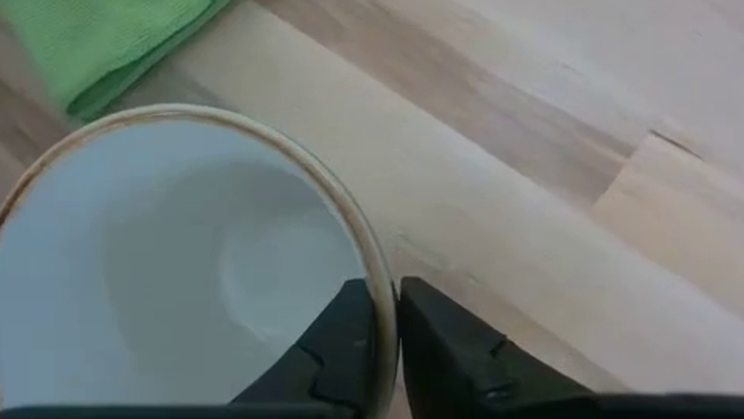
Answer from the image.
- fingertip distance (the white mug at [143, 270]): 76 mm
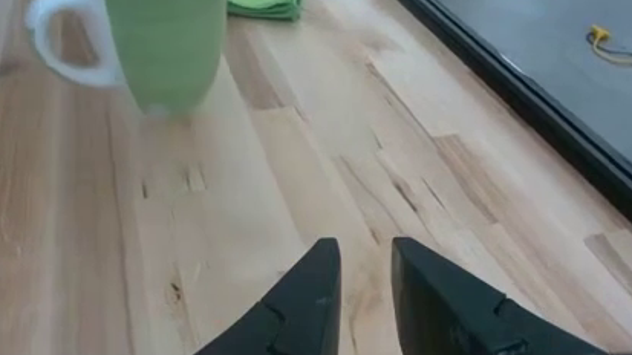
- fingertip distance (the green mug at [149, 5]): 205 mm
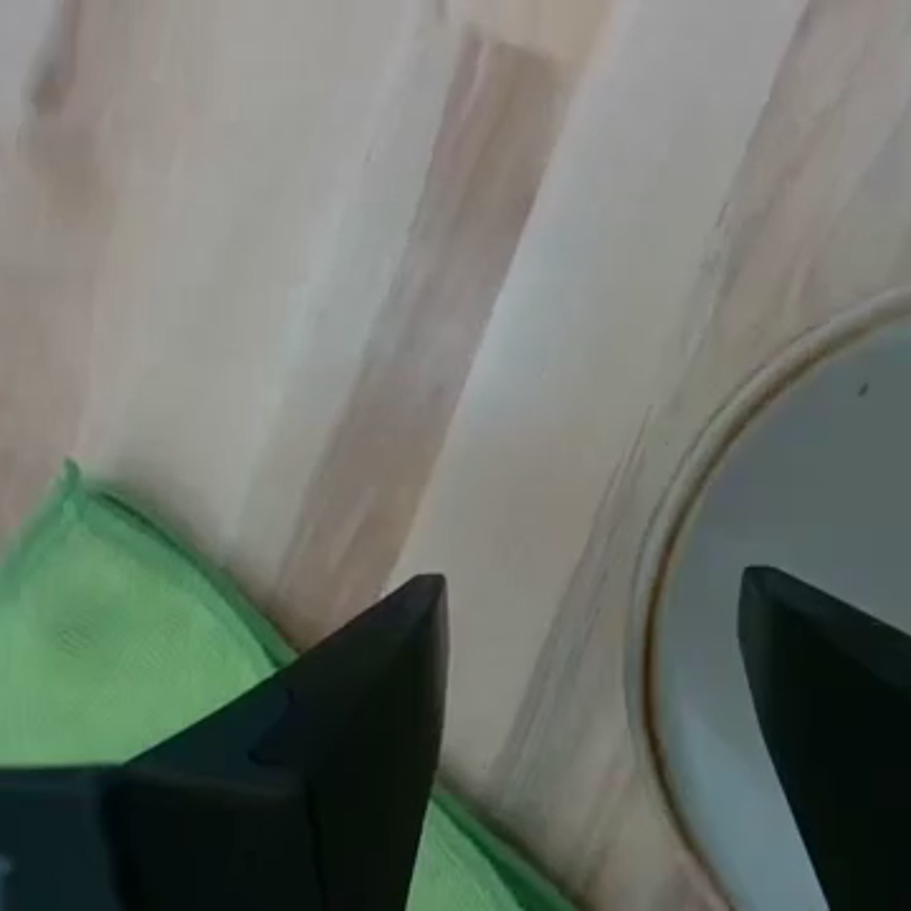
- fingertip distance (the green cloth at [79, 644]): 161 mm
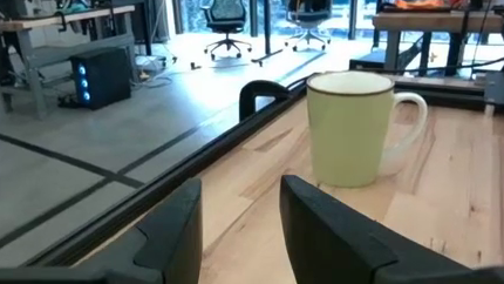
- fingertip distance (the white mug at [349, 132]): 334 mm
